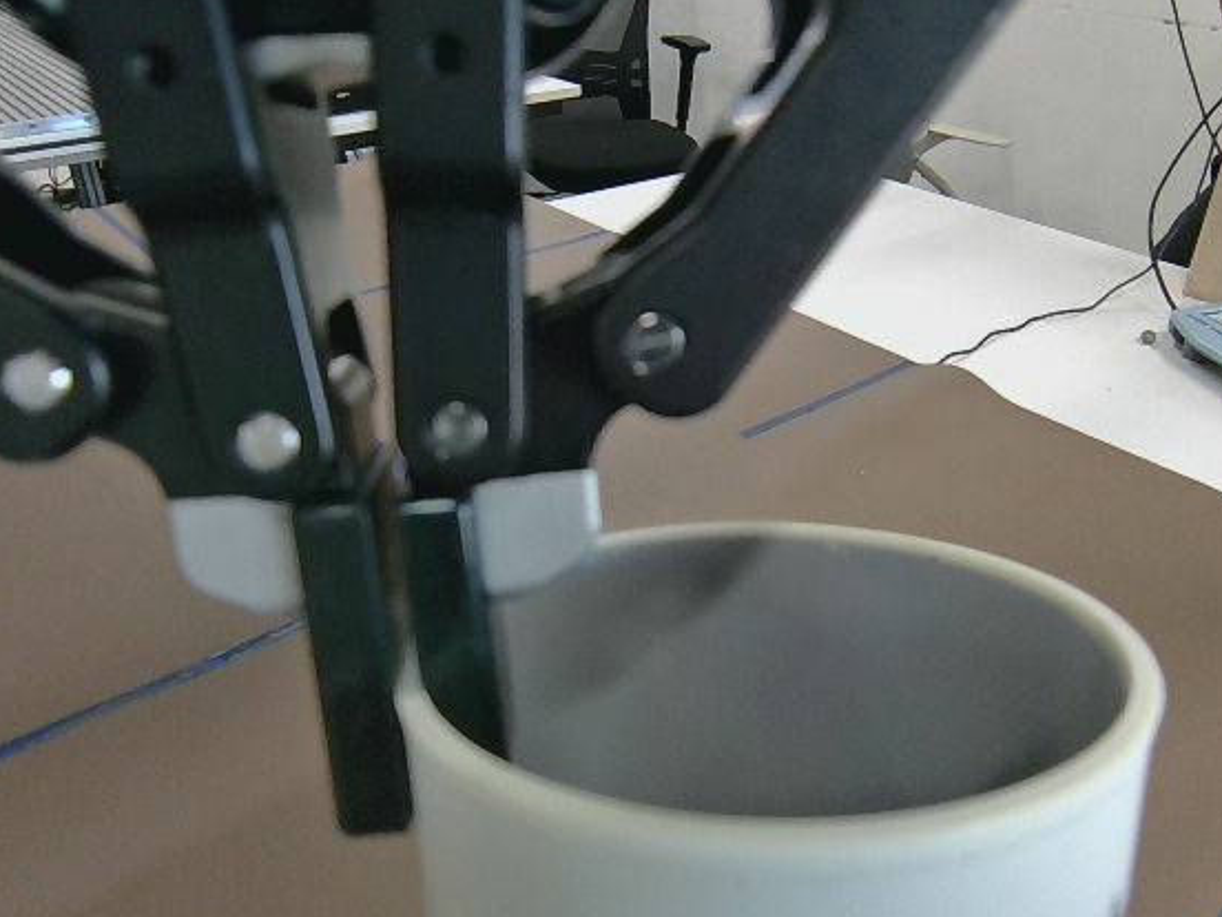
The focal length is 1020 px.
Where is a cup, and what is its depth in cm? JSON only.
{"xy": [815, 796], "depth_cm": 16.5}
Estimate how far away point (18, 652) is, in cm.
52.2
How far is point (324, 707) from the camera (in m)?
0.119
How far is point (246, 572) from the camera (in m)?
0.113
